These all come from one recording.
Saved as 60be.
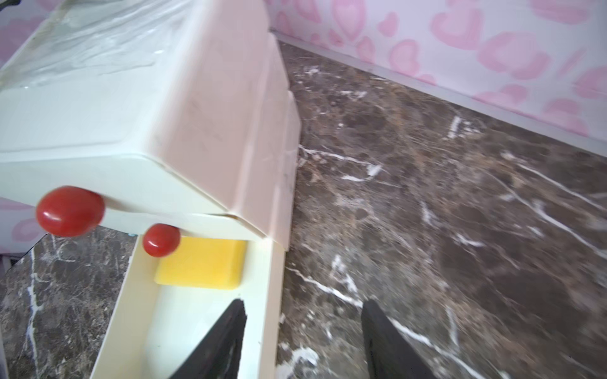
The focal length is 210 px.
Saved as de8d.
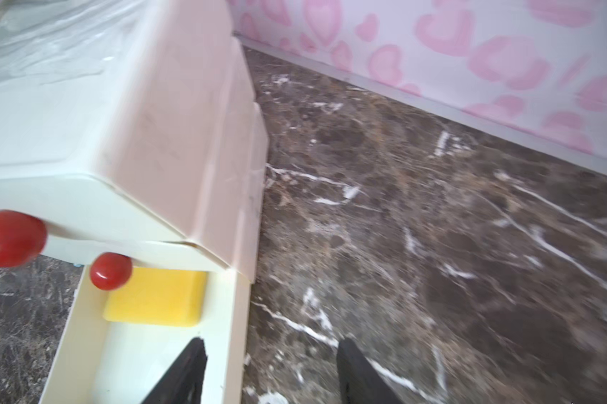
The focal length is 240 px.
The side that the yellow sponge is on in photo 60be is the left.
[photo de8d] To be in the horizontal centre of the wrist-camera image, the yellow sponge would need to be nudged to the right.
